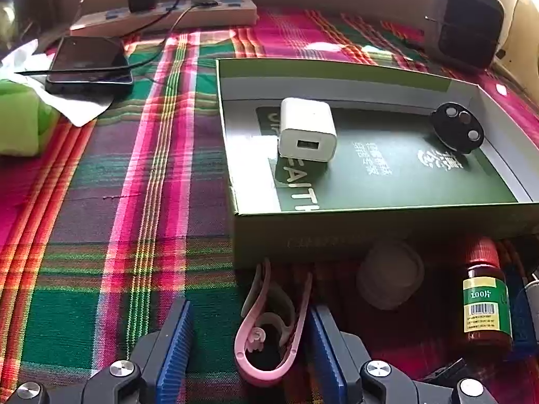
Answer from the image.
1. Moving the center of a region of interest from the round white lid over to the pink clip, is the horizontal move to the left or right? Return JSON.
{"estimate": "left"}
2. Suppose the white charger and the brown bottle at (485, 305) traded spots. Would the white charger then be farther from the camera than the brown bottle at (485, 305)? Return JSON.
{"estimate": "no"}
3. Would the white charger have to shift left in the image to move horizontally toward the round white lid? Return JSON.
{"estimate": "no"}
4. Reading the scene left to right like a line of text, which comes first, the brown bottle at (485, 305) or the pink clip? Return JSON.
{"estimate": "the pink clip"}
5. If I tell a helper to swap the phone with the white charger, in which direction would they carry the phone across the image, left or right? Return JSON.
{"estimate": "right"}
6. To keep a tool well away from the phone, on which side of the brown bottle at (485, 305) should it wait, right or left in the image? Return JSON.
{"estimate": "right"}
